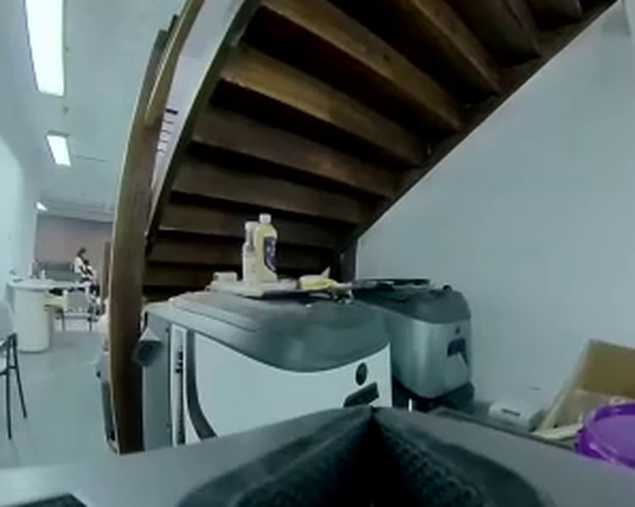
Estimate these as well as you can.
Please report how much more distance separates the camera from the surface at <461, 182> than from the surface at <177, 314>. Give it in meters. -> 0.78 m
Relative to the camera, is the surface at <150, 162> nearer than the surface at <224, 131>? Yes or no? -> No
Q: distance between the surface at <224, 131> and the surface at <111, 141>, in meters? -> 3.34 m
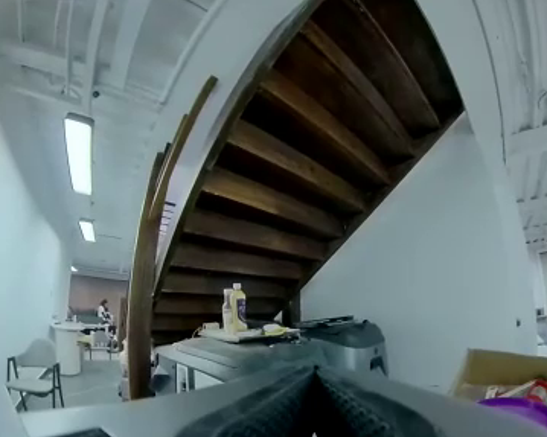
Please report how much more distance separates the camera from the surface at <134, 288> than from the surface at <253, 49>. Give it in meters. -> 0.43 m
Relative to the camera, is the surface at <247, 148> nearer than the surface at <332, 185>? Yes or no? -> Yes
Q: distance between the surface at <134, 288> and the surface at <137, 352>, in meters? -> 0.44 m
